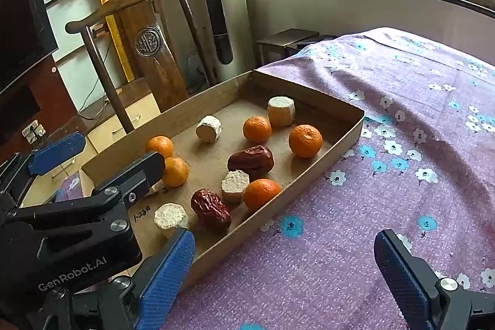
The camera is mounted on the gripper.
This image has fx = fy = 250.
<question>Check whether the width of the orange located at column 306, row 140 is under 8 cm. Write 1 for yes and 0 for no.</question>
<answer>1</answer>
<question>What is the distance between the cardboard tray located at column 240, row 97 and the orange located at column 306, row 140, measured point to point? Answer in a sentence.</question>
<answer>Taking depth into account, the cardboard tray located at column 240, row 97 and the orange located at column 306, row 140 are 17.3 cm apart.</answer>
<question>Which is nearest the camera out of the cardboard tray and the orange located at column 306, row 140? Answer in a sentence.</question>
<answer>The nearer to the camera, of the cardboard tray and the orange located at column 306, row 140, is the orange.</answer>
